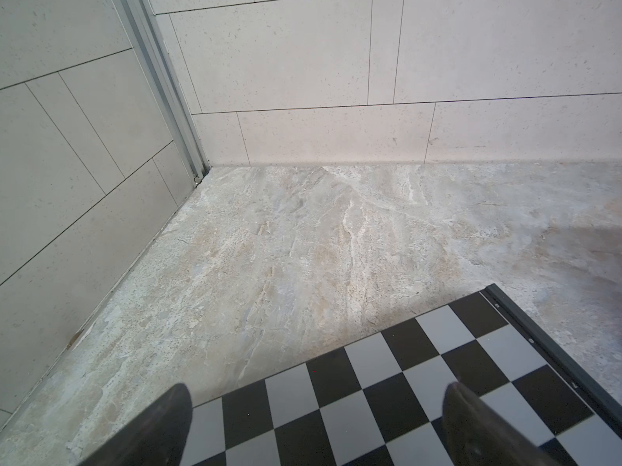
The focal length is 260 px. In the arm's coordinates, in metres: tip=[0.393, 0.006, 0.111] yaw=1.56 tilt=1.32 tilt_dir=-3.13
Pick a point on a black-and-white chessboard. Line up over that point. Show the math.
Black-and-white chessboard: at (351, 408)
Where the gripper would land: (333, 439)
Gap right in the picture ≈ 0.011 m
Gap up in the picture ≈ 0.013 m
Picture right, in the arm's axes = (cos(yaw), sin(yaw)) = (cos(1.56), sin(1.56)) = (0.011, 1.000)
Picture up, in the arm's axes = (-sin(yaw), cos(yaw)) = (-1.000, 0.011)
Move = gap right · picture right + gap up · picture up = 0.011 · (0.011, 1.000) + 0.013 · (-1.000, 0.011) = (-0.013, 0.011) m
New position = tip + move = (0.393, 0.006) + (-0.013, 0.011) = (0.380, 0.017) m
Length of the move = √((-0.013)² + 0.011²) = 0.017 m
Already lined up (within 0.02 m)? 0.017 < 0.02, so yes
